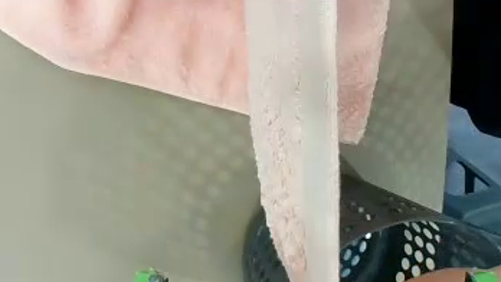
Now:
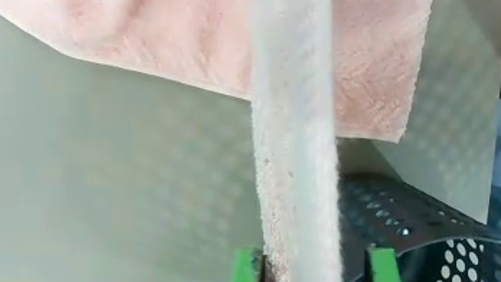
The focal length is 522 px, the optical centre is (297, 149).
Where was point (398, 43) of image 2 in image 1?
[357, 56]
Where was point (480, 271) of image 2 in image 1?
[436, 259]
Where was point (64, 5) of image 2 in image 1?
[59, 21]
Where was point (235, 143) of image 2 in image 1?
[213, 147]
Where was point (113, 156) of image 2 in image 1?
[102, 160]
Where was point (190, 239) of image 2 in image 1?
[172, 237]
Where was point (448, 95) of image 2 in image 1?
[403, 103]
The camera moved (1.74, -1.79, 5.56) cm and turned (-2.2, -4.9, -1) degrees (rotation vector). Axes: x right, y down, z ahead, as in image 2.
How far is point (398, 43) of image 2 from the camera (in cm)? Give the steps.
Same point in image 1: (357, 56)
Lens distortion: small
Corrected for the turn = (357, 56) rotated by (2.2, 4.9, 1) degrees = (405, 35)
Parallax in y = 35 - 43 = -8 px, too small to triangulate
Depth ≈ 50.6 cm
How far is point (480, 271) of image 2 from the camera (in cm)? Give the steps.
Same point in image 1: (436, 259)
Lens distortion: too large to triangulate
Depth ≈ 50.3 cm
